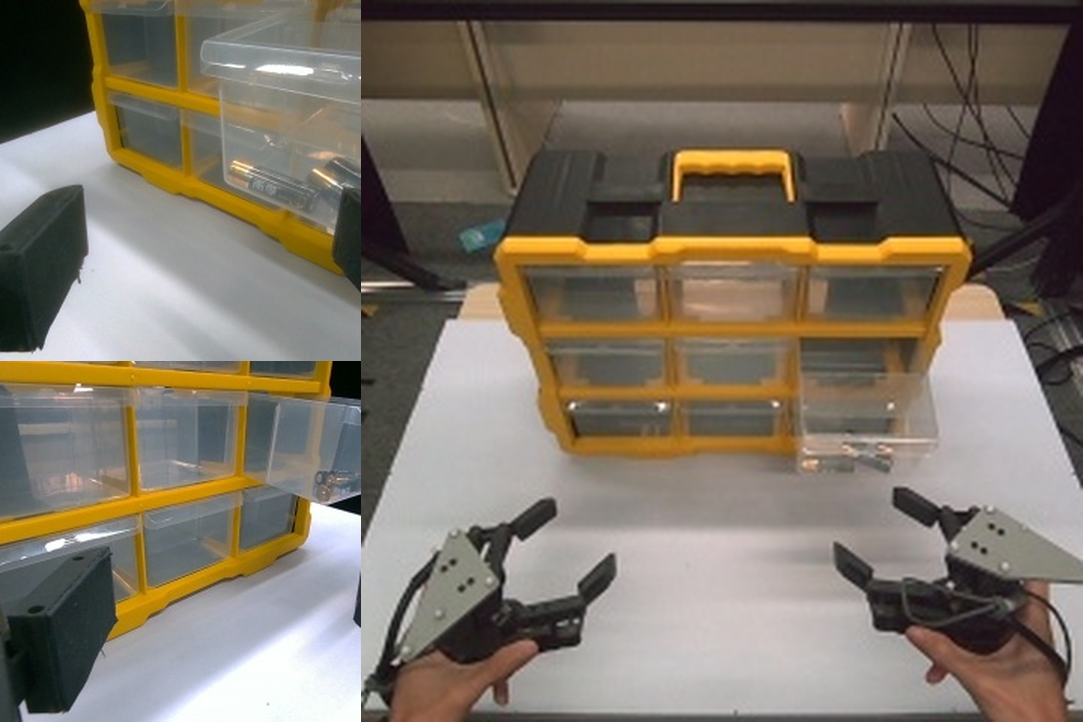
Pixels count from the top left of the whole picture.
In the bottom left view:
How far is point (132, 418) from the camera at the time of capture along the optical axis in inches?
9.67

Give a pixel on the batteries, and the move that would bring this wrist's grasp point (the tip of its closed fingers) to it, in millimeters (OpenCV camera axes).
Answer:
[333, 482], offset (105, -56, 145)

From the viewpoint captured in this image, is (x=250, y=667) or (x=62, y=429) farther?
(x=250, y=667)

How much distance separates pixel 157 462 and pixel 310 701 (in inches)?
8.64

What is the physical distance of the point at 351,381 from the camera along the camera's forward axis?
99.5 cm

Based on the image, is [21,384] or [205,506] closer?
[21,384]

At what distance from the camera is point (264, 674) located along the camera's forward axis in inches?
9.88

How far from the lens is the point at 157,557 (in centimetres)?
31.1

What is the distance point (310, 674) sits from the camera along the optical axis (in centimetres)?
25.0

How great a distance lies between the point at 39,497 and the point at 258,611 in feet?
0.730

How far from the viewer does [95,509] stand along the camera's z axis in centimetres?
24.8

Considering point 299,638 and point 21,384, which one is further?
point 299,638

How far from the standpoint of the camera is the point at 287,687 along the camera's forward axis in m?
0.239

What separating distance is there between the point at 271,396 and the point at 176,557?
0.572 ft

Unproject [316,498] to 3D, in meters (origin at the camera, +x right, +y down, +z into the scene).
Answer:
(0.117, -0.037, 0.271)

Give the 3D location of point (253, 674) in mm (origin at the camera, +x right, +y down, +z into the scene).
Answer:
(57, 104, 251)

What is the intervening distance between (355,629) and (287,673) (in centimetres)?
9.7

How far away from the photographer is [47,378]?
0.654 feet
